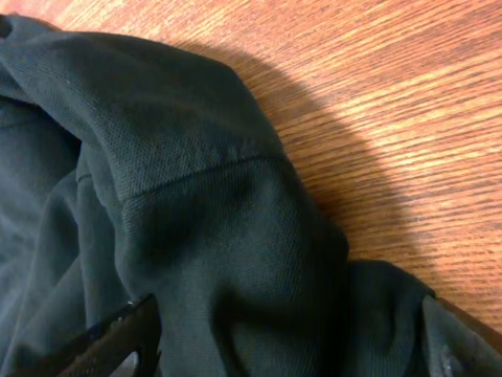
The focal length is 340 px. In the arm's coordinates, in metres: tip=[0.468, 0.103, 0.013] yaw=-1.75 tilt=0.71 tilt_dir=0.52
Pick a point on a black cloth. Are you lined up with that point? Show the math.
Black cloth: at (139, 198)
Spot straight below the gripper: (297, 312)
Offset right in the picture ≈ -0.034 m
Offset up in the picture ≈ 0.031 m
Picture right, in the arm's axes = (cos(yaw), sin(yaw)) = (cos(-1.75), sin(-1.75)) = (-0.178, -0.984)
Picture up, in the arm's axes = (-sin(yaw), cos(yaw)) = (0.984, -0.178)
Move = offset right × picture right + offset up × picture up = -0.034 × (-0.178, -0.984) + 0.031 × (0.984, -0.178) = (0.037, 0.028) m
Target = tip + move = (0.468, 0.103) + (0.037, 0.028) = (0.505, 0.131) m
Distance to move = √(0.037² + 0.028²) = 0.046 m
Lined up (within 0.02 m)? 0.046 ≥ 0.02, so no
